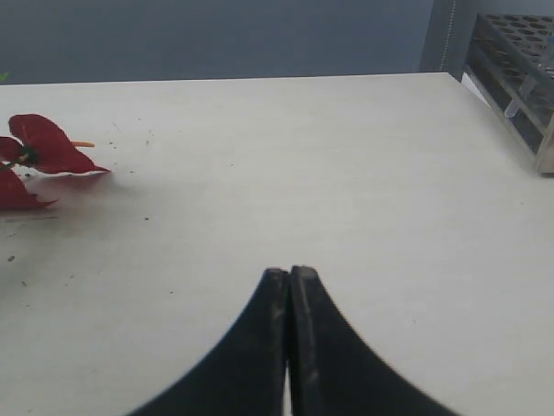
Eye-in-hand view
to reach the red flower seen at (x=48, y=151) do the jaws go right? no
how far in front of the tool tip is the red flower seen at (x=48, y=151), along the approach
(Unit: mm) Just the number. 290
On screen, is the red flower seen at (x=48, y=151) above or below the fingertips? above
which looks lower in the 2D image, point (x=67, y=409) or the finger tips point (x=67, y=409)
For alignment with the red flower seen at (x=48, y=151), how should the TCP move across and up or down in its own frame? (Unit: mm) left 214 / down 48
